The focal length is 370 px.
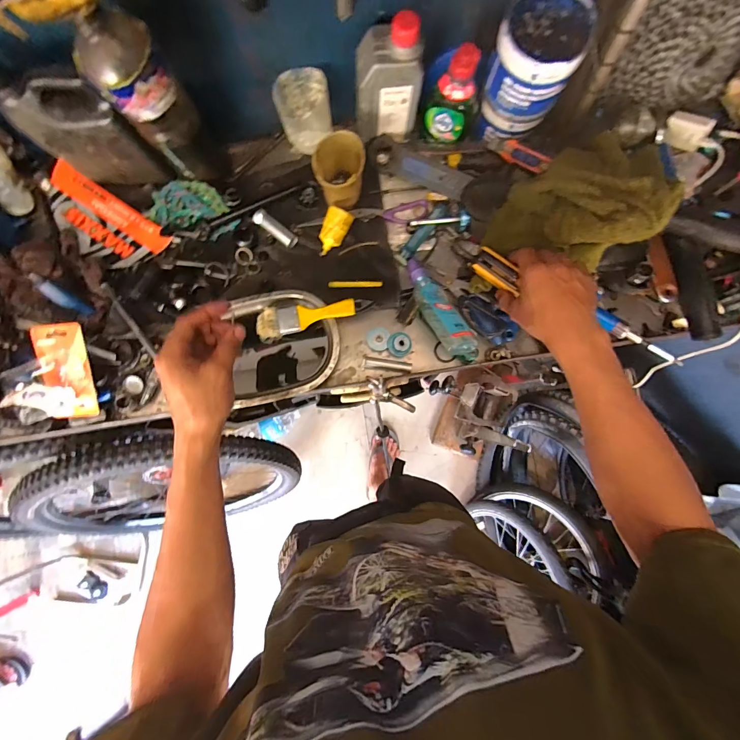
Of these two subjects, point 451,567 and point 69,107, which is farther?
point 69,107

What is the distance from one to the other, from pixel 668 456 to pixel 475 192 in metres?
0.395

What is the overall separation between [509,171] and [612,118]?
0.166 meters

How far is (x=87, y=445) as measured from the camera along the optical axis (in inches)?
30.53

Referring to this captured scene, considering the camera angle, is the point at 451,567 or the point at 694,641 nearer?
the point at 694,641

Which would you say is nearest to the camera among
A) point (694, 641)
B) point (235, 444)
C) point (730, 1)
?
point (694, 641)

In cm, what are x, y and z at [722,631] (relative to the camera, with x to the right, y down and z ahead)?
(23.3, 17.3, 24.2)

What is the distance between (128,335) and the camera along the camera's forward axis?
539 mm

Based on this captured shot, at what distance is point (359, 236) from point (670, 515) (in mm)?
510

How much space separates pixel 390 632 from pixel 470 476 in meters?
1.147

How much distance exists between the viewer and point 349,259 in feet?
1.837

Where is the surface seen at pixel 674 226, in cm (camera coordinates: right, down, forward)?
(38.9, -18.3, 46.7)

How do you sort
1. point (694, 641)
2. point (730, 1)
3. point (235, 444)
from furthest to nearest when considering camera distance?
point (235, 444)
point (730, 1)
point (694, 641)

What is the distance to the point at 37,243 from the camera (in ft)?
1.823

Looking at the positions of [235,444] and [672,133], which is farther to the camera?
[235,444]

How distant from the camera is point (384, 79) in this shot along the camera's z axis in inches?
18.07

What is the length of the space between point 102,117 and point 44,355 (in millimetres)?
320

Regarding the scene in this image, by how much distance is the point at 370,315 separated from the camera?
0.552 metres

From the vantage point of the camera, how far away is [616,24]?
42.0cm

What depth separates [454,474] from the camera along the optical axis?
1362mm

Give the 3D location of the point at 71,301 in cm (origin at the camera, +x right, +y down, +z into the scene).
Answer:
(-41.2, -9.4, 50.5)

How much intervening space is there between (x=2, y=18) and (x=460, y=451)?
1341 millimetres

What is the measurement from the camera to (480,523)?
120.6 centimetres
